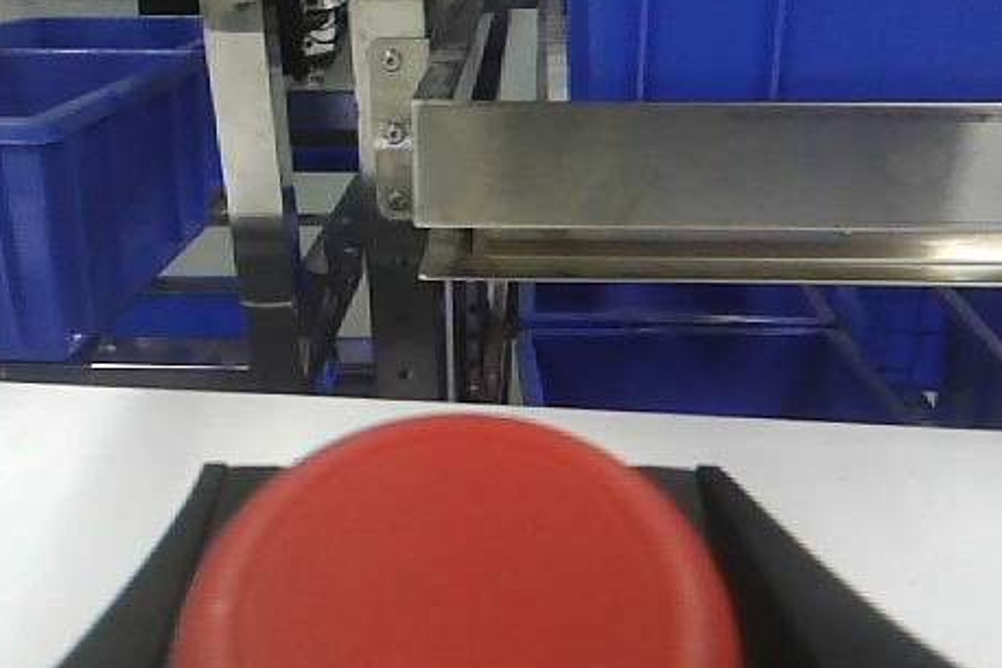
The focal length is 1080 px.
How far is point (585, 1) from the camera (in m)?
0.55
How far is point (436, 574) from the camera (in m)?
0.09
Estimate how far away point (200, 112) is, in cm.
99.6
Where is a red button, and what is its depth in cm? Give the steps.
Location: (458, 618)
Endpoints: (182, 615), (731, 615)
Span in the image = 731 − 182 = 549 px
Real span ≈ 4.2 cm
Distance from the camera = focal length × real span ÷ span in the image = 1080 × 4.2 ÷ 549 = 8.3 cm
